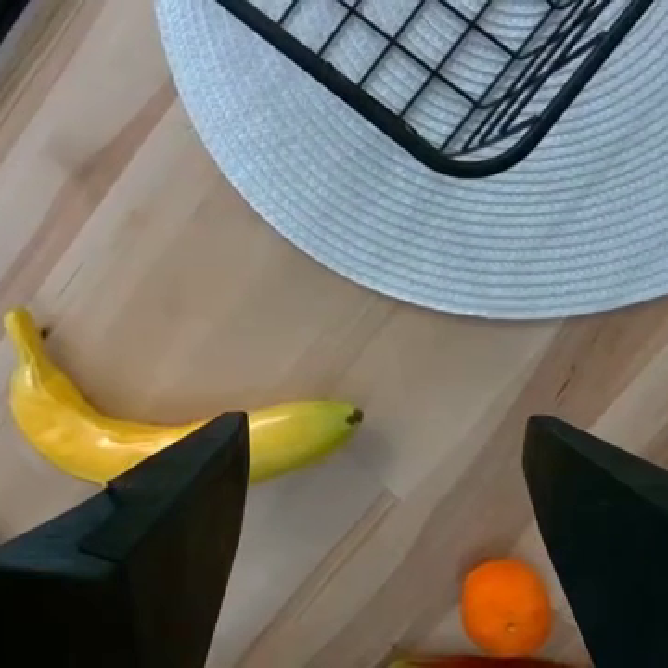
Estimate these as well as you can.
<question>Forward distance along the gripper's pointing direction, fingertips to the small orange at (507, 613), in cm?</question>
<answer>About 13 cm.</answer>
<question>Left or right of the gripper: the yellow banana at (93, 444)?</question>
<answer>From what I can see, left.</answer>
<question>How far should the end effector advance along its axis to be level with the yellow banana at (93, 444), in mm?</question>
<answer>The yellow banana at (93, 444) is 163 mm ahead.</answer>
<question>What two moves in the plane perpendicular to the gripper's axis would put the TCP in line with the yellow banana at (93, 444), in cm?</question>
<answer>It's 13 cm left and 9 cm down.</answer>
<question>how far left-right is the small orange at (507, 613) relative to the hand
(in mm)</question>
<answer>67 mm right, roughly.</answer>
